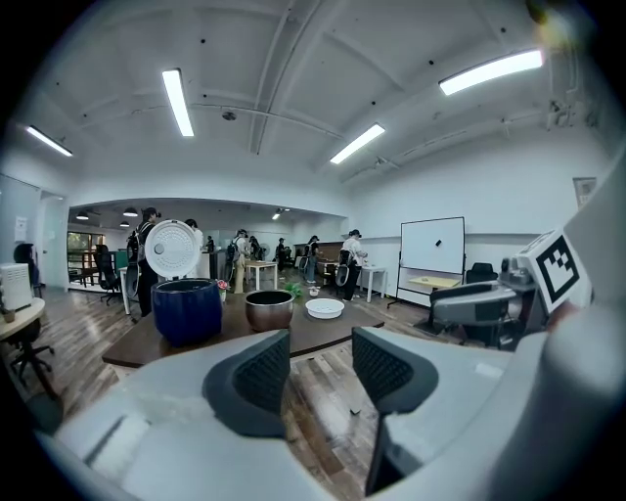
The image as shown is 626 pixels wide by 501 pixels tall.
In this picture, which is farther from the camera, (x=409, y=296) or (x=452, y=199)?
(x=409, y=296)

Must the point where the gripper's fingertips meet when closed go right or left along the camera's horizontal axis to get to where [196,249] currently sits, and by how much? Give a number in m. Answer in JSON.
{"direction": "left", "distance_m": 0.621}

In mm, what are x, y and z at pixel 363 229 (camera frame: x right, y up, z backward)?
(1207, 710, -3847)

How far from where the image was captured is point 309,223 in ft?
19.679

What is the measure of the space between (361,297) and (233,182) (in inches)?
154.17

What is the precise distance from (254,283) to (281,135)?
387.7cm

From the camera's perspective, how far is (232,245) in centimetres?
293.2

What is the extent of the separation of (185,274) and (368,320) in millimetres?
934

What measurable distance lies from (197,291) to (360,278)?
3.928 meters

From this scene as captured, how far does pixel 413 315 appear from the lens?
2278mm

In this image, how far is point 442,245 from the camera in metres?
2.032

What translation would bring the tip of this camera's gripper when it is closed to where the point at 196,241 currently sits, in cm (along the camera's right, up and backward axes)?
(-62.1, 12.7, -50.6)

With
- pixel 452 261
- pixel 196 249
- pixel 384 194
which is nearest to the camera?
pixel 196 249

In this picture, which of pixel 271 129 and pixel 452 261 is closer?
pixel 452 261

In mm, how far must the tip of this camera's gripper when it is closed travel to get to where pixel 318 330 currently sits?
575

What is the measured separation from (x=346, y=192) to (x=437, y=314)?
447.7 centimetres

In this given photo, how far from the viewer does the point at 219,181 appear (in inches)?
103.97

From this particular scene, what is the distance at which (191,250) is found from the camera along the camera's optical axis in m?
0.599

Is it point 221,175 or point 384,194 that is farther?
point 384,194

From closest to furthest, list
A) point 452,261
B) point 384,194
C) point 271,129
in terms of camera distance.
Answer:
point 452,261 → point 271,129 → point 384,194

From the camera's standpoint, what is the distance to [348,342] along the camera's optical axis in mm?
575

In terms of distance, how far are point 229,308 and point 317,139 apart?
3.292m

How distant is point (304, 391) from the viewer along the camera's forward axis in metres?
0.907

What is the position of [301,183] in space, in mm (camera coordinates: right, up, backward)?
(-421, 1832, -3502)

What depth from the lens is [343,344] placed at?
1.858 feet

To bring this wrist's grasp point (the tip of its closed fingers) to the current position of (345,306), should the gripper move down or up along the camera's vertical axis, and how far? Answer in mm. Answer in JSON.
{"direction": "down", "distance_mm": 270}

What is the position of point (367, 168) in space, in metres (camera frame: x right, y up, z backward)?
(1.144, 2.045, -3.083)
